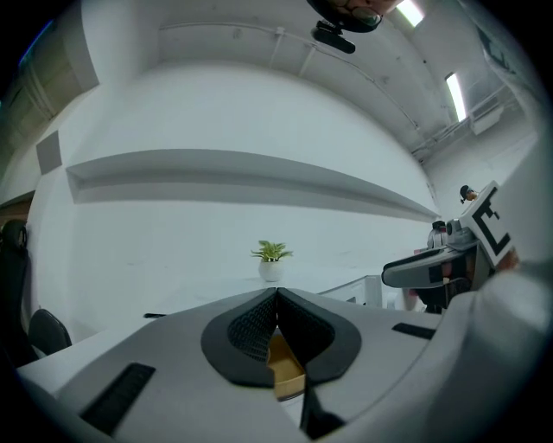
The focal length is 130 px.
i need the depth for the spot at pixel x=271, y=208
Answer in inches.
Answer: It's about 25.1 inches away.
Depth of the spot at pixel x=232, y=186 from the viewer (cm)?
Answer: 60.5 centimeters or so.
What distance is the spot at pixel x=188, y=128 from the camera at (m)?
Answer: Approximately 0.442 meters.
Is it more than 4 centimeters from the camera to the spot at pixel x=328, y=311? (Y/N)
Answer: Y
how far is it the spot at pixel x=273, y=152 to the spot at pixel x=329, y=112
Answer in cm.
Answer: Estimated: 79.1 centimeters.
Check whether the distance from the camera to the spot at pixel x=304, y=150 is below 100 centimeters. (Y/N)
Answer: Y
